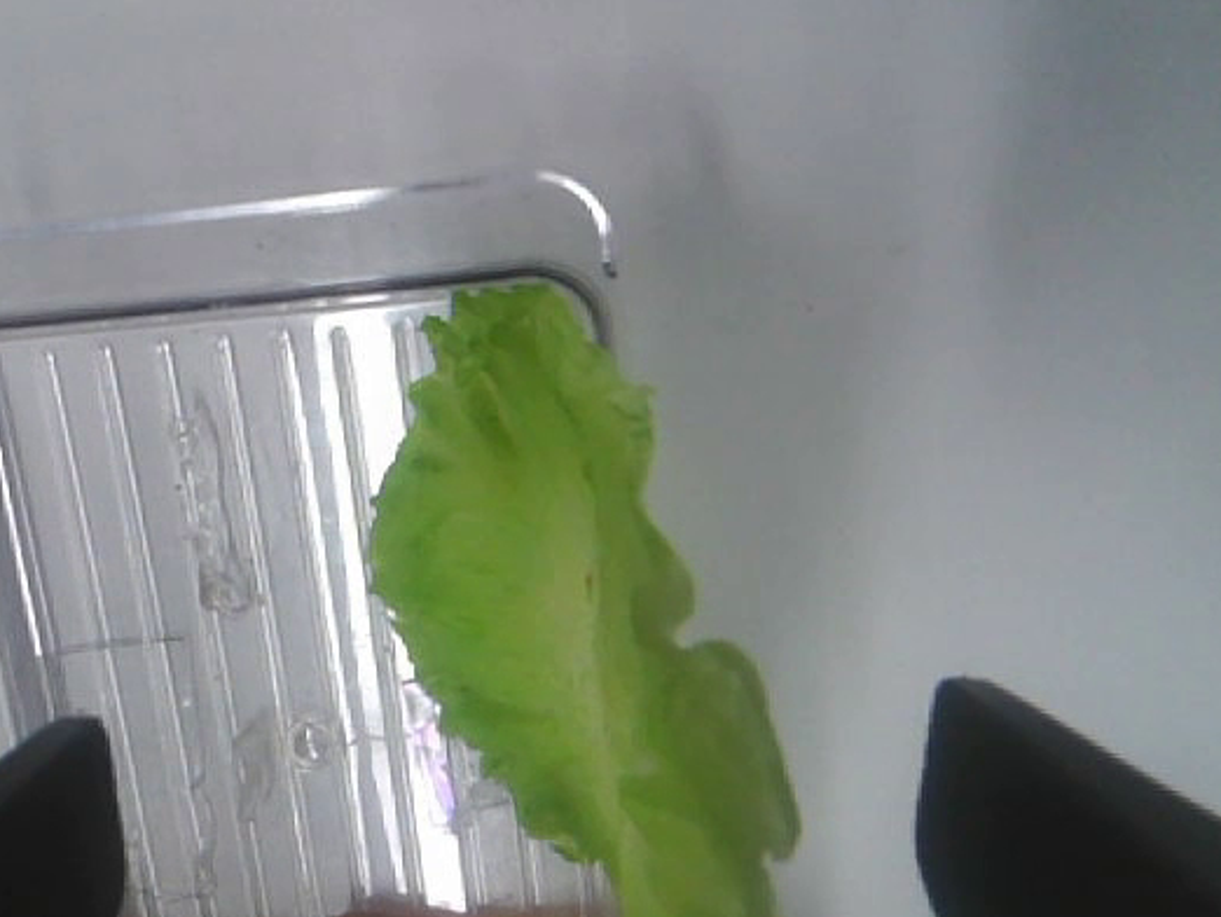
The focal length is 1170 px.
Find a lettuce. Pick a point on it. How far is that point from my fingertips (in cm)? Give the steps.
Where the fingertips would meet: pixel (501, 783), depth ≈ 12.0 cm
Lettuce: pixel (557, 665), depth ≈ 19.7 cm
Ahead = object depth − fingertip depth = 19.7 − 12.0 = 7.7 cm
Right of the fingertips ≈ 1.0 cm
Down from the fingertips ≈ 0.0 cm
Straight-line distance = √(ahead² + right² + down²) = √(7.7² + 1.0² + 0.0²) = 7.8 cm
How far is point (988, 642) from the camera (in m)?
0.194
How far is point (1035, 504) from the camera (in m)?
0.188
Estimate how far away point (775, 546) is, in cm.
19.6
